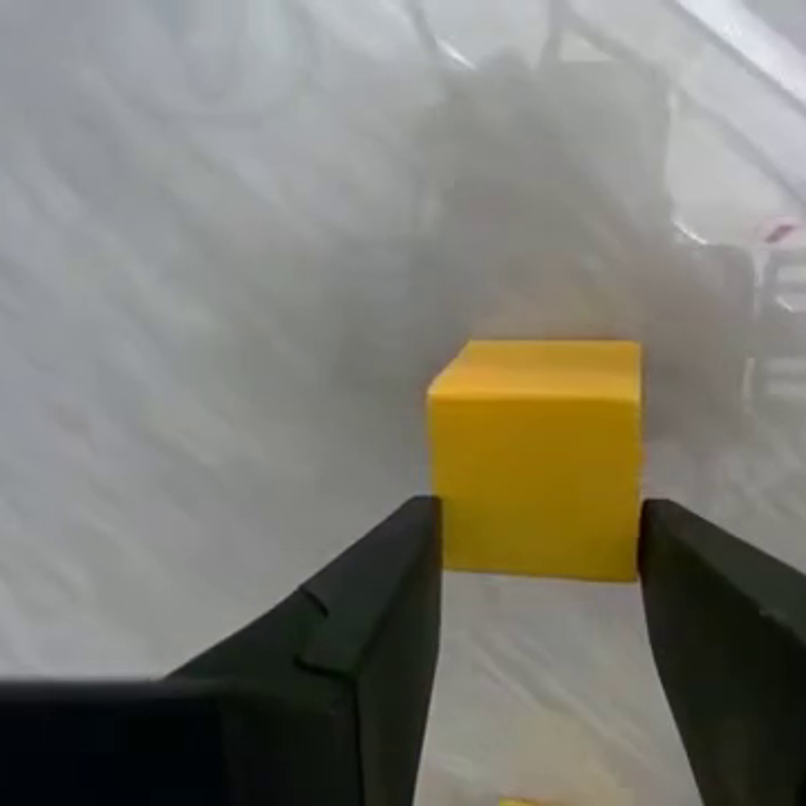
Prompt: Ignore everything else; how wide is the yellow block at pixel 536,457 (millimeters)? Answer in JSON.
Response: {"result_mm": 29}

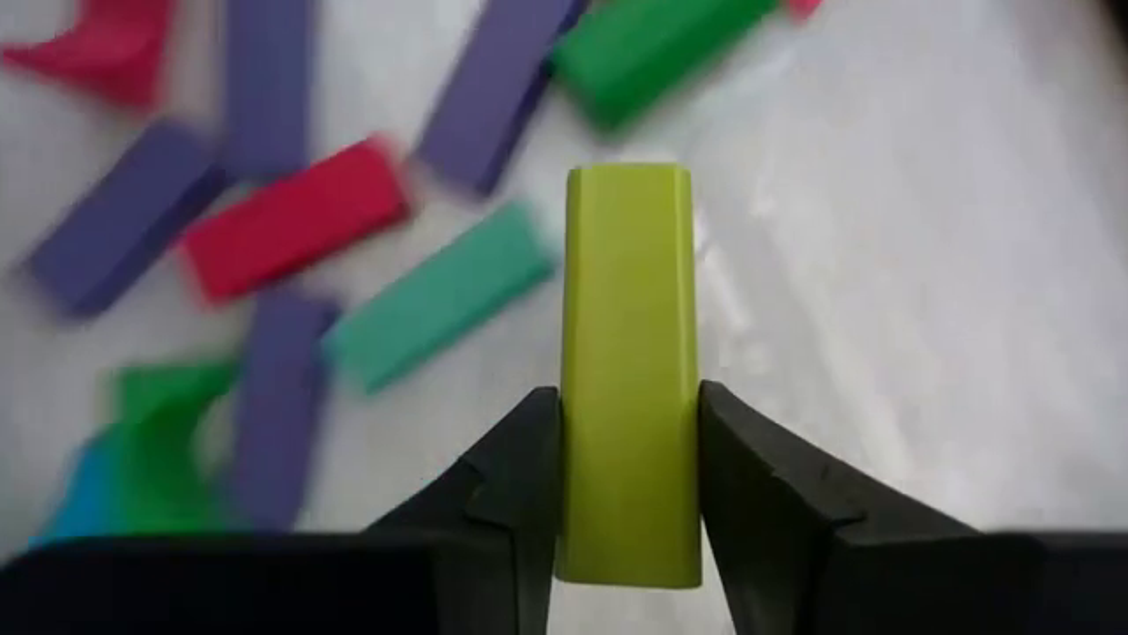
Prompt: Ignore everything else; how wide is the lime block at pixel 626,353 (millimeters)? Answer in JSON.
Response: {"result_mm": 23}

